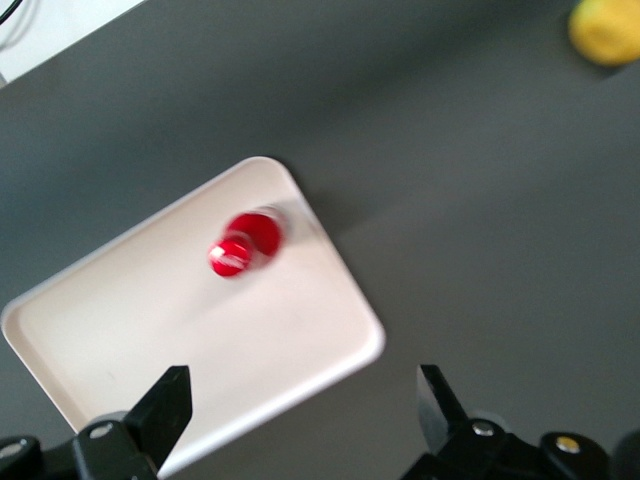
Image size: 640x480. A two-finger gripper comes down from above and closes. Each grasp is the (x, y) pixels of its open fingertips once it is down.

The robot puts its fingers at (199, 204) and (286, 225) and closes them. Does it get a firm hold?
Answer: No

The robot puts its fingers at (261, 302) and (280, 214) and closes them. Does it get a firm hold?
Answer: No

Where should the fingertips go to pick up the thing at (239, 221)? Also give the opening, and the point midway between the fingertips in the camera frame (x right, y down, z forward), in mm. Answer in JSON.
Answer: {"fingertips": [[223, 221], [268, 267]], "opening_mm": 59, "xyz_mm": [-72, 4, 355]}

